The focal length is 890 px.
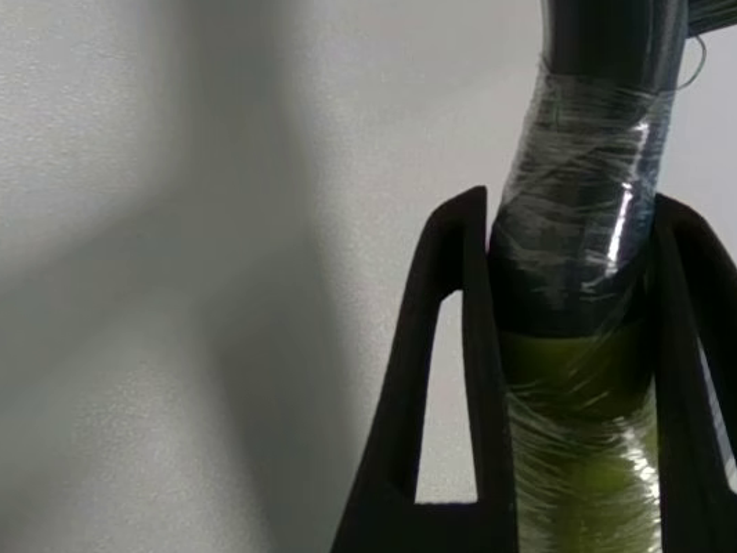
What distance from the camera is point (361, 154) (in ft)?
0.502

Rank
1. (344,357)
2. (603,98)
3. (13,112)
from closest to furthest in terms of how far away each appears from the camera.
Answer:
(603,98)
(13,112)
(344,357)

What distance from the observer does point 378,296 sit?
156 mm

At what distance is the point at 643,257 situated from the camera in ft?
0.343

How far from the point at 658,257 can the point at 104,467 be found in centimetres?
7.9

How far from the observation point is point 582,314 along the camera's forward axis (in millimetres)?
104

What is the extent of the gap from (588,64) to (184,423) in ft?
0.255

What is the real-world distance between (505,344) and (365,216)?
0.052 meters

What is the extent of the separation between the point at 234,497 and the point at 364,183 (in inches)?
2.15

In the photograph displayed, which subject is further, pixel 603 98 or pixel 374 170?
pixel 374 170

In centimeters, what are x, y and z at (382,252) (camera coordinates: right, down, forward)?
(0.3, -0.4, 15.7)

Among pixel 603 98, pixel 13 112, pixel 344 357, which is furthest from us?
pixel 344 357

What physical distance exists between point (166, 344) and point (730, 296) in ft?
0.256

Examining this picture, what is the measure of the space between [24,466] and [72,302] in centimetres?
2.2

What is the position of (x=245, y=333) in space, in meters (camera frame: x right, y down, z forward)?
(-0.018, 0.009, 0.140)

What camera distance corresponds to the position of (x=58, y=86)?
0.401ft

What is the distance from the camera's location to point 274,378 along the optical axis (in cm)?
14.4

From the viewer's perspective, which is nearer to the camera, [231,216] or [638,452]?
[638,452]

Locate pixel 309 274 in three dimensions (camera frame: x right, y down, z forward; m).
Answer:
(-0.009, 0.000, 0.147)

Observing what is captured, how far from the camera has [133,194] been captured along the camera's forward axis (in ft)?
0.422

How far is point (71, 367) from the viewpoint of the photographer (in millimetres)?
124

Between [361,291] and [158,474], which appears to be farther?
[361,291]

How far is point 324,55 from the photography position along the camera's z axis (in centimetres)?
14.8
